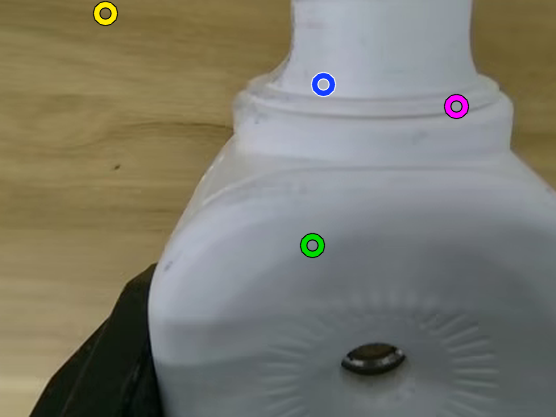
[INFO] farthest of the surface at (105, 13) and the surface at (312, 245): the surface at (105, 13)
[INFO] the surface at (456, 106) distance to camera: 6.0 cm
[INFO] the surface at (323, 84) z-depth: 6.3 cm
